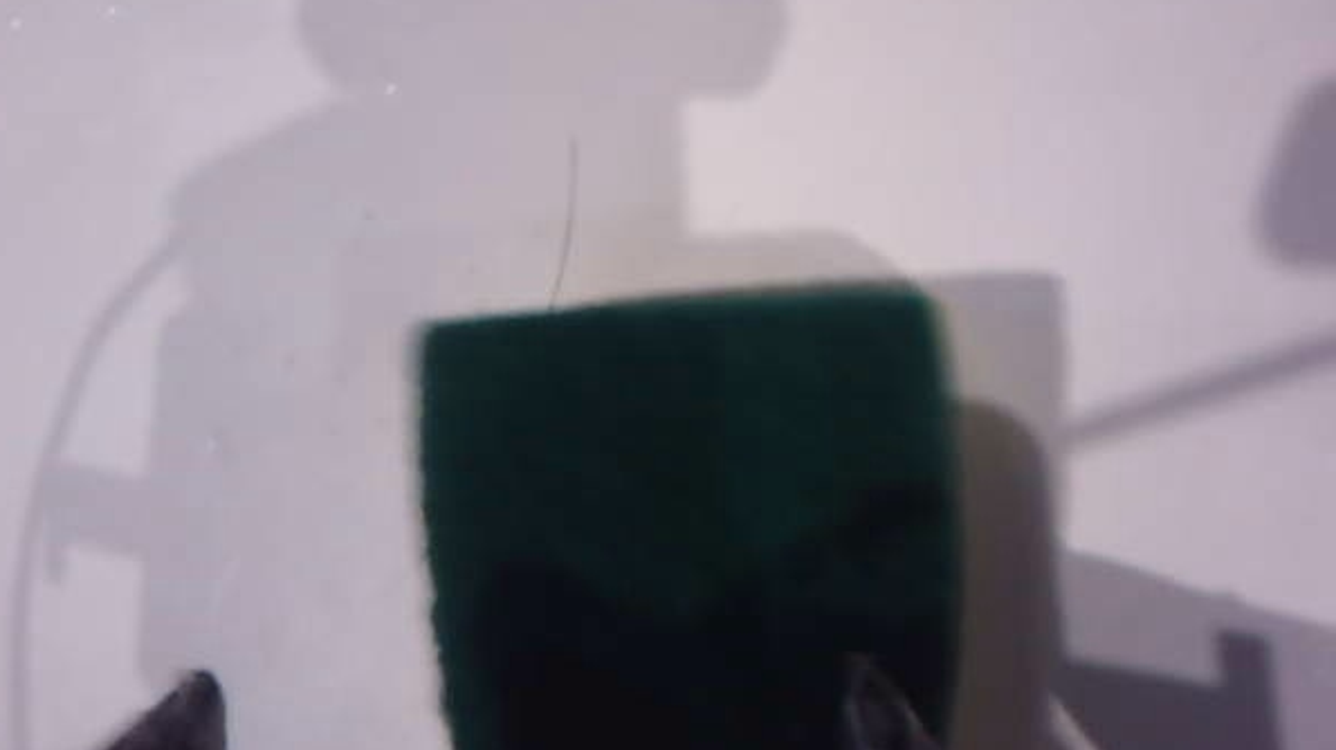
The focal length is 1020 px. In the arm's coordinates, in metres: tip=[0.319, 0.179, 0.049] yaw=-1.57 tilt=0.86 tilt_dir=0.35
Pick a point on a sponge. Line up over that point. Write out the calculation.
Sponge: pixel (685, 479)
Where the gripper would land: (670, 634)
Gap right in the picture ≈ 0.002 m
Gap up in the picture ≈ 0.019 m
Picture right, in the arm's axes = (cos(yaw), sin(yaw)) = (cos(-1.57), sin(-1.57)) = (0.001, -1.000)
Picture up, in the arm's axes = (-sin(yaw), cos(yaw)) = (1.000, 0.001)
Move = gap right * picture right + gap up * picture up = 0.002 * (0.001, -1.000) + 0.019 * (1.000, 0.001) = (0.019, -0.002) m
New position = tip + move = (0.319, 0.179) + (0.019, -0.002) = (0.338, 0.177) m
Length of the move = sqrt(0.019^2 + (-0.002)^2) = 0.019 m
Lined up before moving (within 0.02 m)? 0.019 < 0.02, so yes
